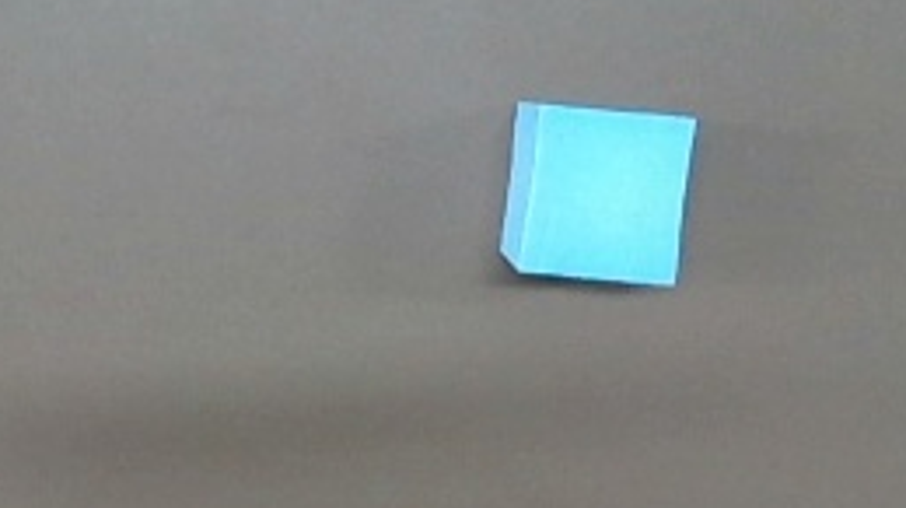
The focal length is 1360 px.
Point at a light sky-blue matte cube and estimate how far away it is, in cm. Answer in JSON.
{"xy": [596, 197], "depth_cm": 51.3}
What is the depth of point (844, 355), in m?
0.56
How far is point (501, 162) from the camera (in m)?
0.55
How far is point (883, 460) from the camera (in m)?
0.57
